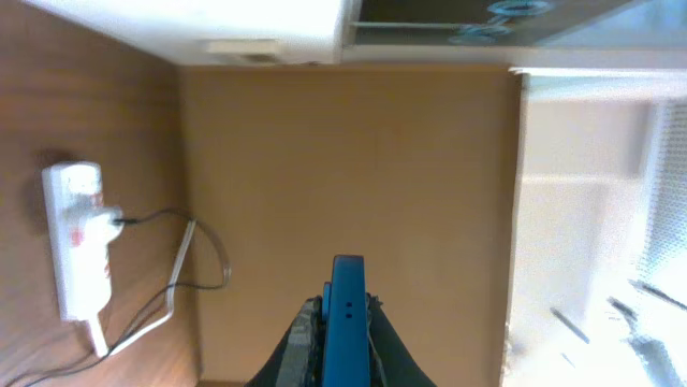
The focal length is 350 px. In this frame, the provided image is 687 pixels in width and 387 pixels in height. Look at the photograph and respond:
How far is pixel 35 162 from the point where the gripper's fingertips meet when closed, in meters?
0.494

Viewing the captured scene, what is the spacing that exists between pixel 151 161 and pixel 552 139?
191.4 cm

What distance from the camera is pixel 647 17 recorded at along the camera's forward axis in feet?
1.942

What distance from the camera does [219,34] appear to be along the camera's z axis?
549mm

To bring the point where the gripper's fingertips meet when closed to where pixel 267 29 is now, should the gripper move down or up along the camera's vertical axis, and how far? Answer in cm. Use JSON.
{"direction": "up", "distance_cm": 28.0}

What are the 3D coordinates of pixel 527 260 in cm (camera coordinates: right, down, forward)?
(123.9, 44.9, 234.0)

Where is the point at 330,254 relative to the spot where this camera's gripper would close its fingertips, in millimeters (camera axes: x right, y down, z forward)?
(-34, 113, 761)

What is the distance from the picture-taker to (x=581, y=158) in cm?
186.5

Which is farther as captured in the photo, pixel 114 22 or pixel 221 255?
pixel 221 255

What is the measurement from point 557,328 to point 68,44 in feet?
9.708

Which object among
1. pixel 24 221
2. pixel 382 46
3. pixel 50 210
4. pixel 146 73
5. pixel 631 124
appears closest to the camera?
pixel 24 221

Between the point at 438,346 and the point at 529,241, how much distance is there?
1737 millimetres

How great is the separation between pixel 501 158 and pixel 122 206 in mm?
778

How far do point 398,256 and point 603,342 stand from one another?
219.7 centimetres

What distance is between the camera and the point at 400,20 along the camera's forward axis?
2.084 feet

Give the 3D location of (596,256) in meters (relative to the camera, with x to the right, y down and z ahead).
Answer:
(1.672, 0.412, 2.287)

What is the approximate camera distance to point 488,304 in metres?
0.856

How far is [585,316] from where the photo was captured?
2.369 m

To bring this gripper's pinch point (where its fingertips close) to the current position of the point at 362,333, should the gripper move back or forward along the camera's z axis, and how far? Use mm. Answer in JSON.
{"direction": "back", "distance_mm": 17}

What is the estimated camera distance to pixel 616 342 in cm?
209.9

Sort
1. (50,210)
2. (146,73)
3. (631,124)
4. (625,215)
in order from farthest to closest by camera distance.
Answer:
(625,215), (631,124), (146,73), (50,210)

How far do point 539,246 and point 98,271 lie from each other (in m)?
2.468

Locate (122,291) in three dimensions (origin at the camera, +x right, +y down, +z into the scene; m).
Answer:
(-0.373, 0.165, 0.583)

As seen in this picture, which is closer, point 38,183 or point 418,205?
point 38,183

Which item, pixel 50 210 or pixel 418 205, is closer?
pixel 50 210

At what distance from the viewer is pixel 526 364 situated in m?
2.518

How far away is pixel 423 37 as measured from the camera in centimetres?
71.6
